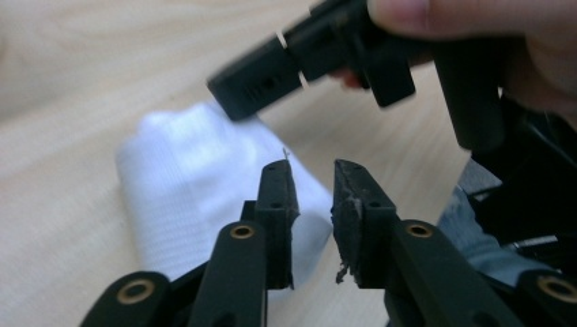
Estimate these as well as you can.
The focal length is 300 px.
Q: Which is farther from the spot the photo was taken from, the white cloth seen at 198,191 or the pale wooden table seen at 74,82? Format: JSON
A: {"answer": "pale wooden table"}
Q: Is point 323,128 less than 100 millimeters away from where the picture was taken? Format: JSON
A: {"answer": false}
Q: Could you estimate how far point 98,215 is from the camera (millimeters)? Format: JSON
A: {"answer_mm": 135}
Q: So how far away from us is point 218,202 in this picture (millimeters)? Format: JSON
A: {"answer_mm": 105}
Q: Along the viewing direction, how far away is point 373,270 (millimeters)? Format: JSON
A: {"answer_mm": 75}
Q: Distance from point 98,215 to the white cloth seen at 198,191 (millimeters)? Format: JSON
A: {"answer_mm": 60}
